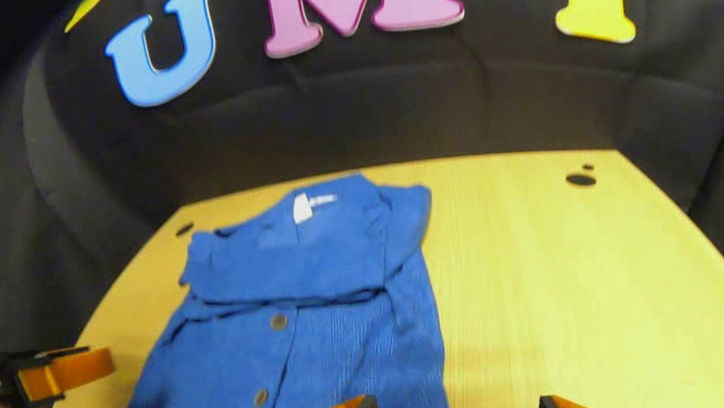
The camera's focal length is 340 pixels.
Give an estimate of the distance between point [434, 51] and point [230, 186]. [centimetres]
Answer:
Somewhere around 57.2 centimetres.
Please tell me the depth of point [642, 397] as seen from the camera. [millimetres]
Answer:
Roughly 154 millimetres from the viewpoint.
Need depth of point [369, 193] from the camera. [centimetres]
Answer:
59.1 centimetres, roughly.
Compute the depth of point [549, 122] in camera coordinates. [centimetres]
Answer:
Close to 57.7 centimetres.
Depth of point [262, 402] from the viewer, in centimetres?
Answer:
I'd estimate 25.5 centimetres.
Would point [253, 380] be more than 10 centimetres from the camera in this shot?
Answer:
Yes
